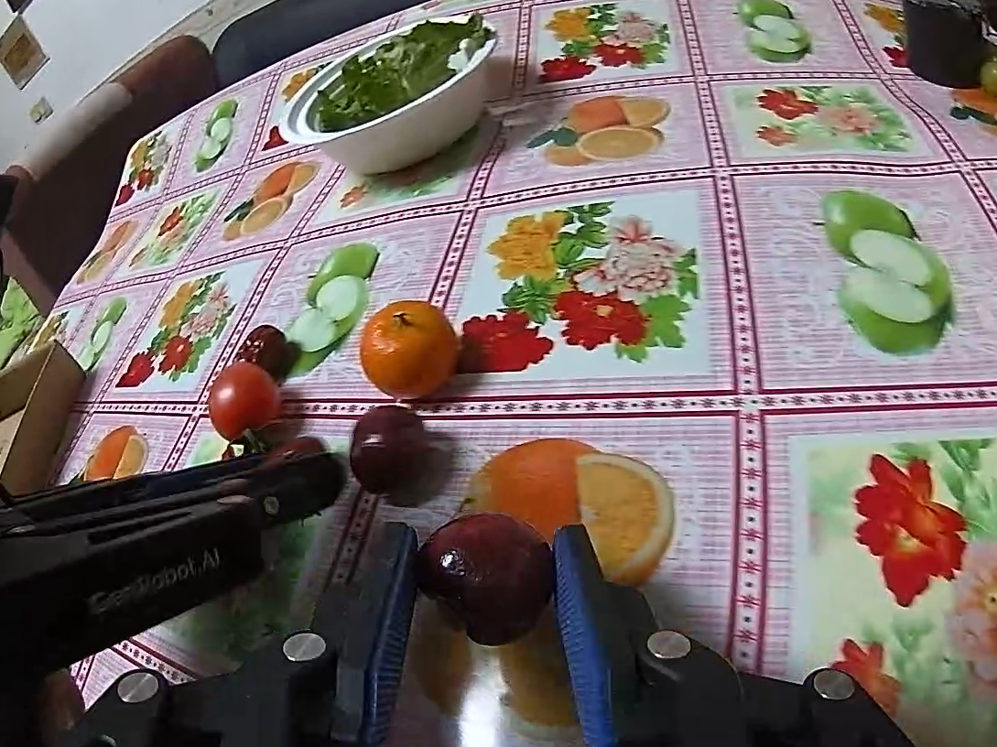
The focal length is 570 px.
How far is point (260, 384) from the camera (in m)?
0.213
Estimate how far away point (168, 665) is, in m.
0.170
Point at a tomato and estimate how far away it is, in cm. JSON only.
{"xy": [244, 398], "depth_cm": 20.8}
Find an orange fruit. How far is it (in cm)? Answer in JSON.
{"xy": [407, 341], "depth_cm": 18.9}
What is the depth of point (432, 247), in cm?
26.2
